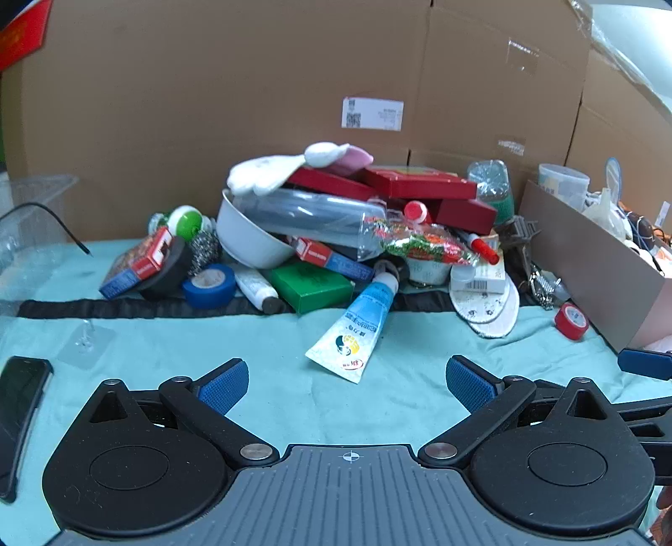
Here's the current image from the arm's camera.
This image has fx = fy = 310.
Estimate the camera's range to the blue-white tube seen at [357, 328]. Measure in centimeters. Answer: Approximately 27 centimeters.
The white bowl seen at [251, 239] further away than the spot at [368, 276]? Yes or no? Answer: No.
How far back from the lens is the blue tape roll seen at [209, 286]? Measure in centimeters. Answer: Close to 29 centimeters.
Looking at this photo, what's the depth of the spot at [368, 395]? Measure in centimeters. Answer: It's about 23 centimeters away.
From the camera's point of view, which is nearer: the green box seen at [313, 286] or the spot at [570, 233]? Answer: The green box seen at [313, 286] is the nearer one.
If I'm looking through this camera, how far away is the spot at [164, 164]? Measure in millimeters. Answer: That's 336 millimeters.
